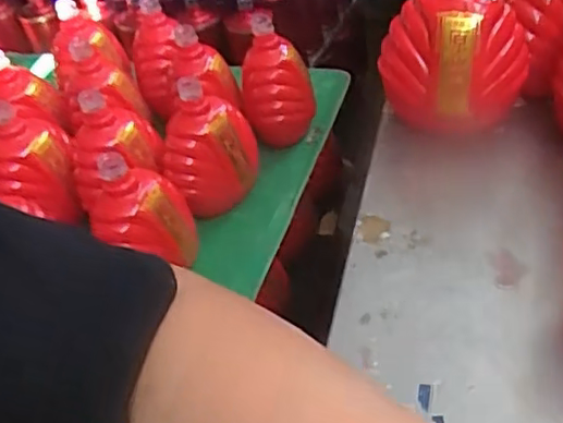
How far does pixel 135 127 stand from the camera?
2.706 ft

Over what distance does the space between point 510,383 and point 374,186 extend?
228 mm

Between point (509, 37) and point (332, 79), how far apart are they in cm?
48.7

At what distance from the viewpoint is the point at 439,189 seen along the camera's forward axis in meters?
0.579

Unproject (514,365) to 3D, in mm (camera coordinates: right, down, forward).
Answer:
(158, 105, 433)

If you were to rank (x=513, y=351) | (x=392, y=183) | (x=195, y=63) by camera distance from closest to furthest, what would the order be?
1. (x=513, y=351)
2. (x=392, y=183)
3. (x=195, y=63)

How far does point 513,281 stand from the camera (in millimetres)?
492

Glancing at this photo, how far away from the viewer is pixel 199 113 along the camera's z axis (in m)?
0.784

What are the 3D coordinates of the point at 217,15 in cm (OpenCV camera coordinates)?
(-10.7, -33.6, 116.4)

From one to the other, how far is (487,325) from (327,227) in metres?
0.601

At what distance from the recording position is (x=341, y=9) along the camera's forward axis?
1.411 m

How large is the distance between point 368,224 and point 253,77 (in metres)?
0.389

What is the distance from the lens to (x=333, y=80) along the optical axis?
104.8 centimetres

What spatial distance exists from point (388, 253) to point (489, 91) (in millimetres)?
194

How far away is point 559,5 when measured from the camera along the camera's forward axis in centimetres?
60.8

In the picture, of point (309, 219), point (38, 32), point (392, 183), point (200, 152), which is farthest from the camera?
point (38, 32)

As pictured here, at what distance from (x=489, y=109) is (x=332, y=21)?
863 millimetres

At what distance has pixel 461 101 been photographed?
60.6 cm

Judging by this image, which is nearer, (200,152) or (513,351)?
(513,351)

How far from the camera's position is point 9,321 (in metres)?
0.255

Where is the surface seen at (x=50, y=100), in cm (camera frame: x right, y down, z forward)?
(-30.2, -14.7, 93.1)

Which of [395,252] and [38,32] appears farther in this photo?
[38,32]
